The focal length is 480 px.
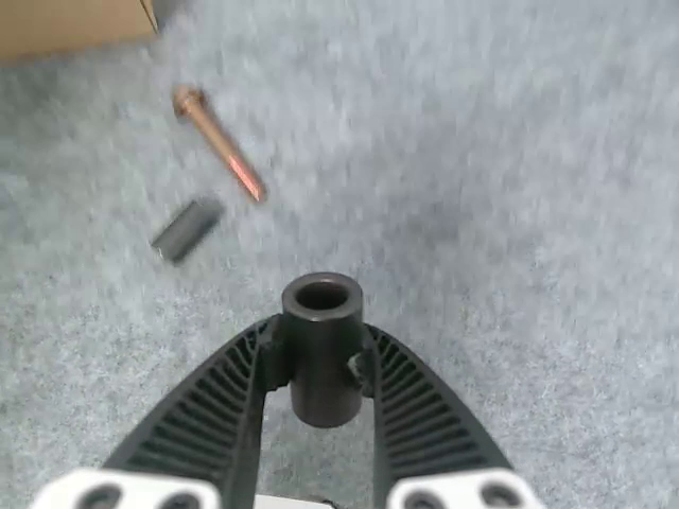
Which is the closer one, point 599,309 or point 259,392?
point 259,392

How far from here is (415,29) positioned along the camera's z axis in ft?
1.007

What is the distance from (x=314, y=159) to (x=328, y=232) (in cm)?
4.5

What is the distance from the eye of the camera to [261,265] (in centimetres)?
26.8

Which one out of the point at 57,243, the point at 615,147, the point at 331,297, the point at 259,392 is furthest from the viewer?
the point at 615,147

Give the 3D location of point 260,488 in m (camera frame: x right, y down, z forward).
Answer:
(-0.045, 0.119, 0.244)

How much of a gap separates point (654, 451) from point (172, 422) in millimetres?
283

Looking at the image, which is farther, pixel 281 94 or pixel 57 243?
pixel 281 94

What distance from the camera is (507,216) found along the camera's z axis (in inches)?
11.39

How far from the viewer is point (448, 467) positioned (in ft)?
0.271

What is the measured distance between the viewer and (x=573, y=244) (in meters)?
0.290

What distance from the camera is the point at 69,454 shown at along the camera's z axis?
0.239 metres

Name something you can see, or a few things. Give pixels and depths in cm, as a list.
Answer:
- loose bolt [218,143]: 27.0 cm
- black sleeve [320,355]: 11.9 cm

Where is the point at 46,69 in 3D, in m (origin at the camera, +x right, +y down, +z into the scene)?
(-0.176, -0.108, 0.278)

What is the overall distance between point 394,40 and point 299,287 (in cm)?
23.3

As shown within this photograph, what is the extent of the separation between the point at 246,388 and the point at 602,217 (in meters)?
0.267

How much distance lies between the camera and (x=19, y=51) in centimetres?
26.9

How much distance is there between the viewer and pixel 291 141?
11.18 inches
